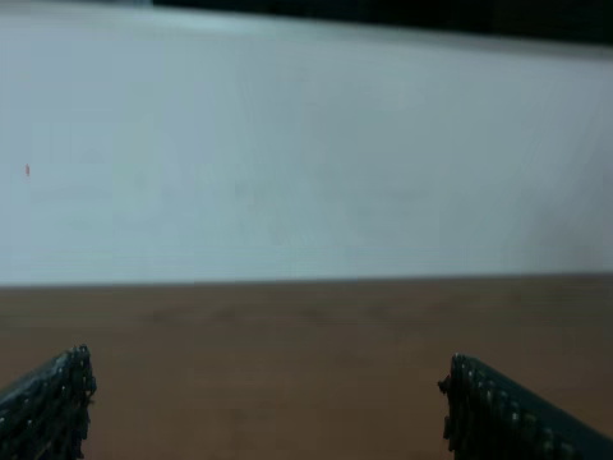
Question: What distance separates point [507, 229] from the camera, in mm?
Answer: About 736 millimetres.

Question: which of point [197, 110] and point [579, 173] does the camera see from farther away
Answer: Point [579, 173].

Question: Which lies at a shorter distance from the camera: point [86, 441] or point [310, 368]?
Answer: Point [86, 441].

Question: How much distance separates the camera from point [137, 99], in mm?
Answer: About 534 millimetres.

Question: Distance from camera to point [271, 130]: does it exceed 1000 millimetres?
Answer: No.

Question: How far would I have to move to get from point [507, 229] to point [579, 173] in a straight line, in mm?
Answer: About 154 millimetres.

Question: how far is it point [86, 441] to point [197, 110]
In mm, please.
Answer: About 408 millimetres.

